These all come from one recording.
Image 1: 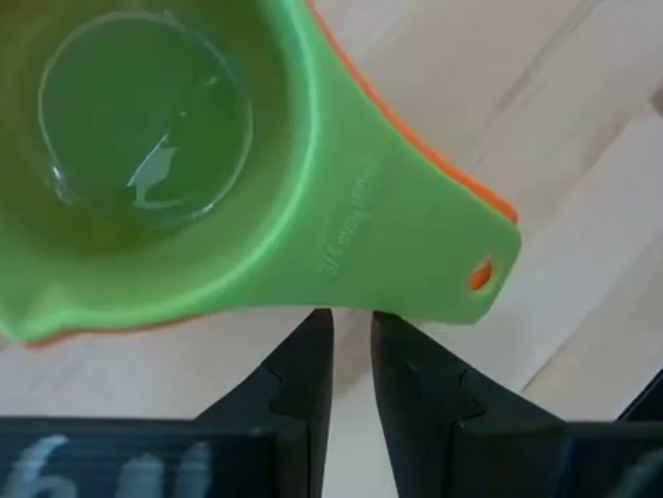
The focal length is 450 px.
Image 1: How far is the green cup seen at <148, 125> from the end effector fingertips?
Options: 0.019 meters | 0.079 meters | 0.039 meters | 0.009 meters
0.079 meters
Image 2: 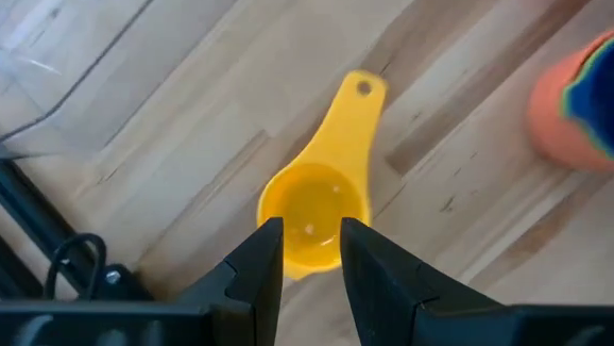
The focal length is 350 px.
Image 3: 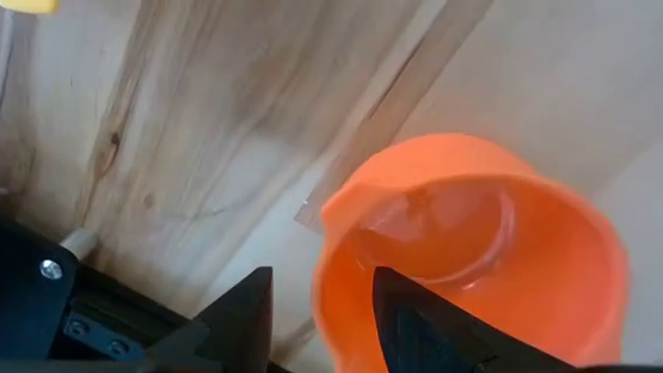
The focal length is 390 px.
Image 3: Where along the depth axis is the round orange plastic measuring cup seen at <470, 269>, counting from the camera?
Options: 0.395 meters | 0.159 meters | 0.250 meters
0.159 meters
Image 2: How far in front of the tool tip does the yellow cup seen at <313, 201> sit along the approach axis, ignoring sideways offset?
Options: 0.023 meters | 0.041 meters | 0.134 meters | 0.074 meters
0.134 meters
